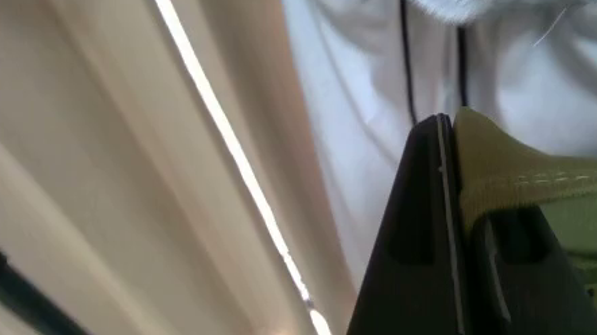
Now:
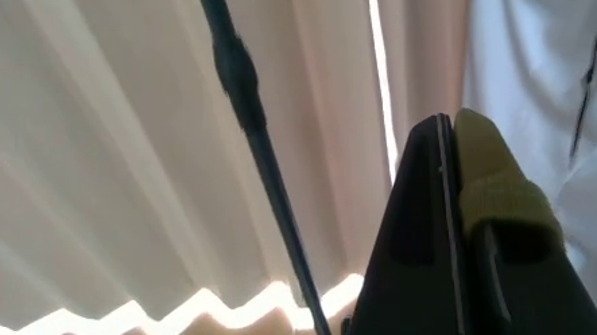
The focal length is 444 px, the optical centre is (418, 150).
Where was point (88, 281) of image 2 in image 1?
out of view
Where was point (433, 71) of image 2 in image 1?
[282, 121]
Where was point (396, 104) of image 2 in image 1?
[246, 164]
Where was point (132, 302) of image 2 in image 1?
out of view
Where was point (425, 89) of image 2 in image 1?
[277, 142]
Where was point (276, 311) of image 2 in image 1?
out of view
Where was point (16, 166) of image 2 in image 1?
out of view
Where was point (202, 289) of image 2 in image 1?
out of view
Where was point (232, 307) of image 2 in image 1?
out of view
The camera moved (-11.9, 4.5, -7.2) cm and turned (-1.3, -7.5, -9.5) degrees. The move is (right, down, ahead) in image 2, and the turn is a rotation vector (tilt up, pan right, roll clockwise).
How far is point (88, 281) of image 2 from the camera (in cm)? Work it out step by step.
Same point in image 1: out of view, so can't triangulate
Depth ≈ 85.1 cm
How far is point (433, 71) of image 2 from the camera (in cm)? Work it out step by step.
Same point in image 1: (282, 121)
Lens distortion: small
With the camera's turn undone = (282, 121) rotated by (1.3, 7.5, 9.5) degrees = (350, 95)
Parallax in x = 350 − 433 = -83 px
Pixels from centre = 350 − 418 = -68 px
Depth = (focal length × move right − pixels from centre × move ahead) / parallax = (444 × (-11.9) − (-68) × (-7.2)) / (-83) = (-5283.6 − 489.6) / (-83) = -5773.2 / (-83) = 69.6 cm
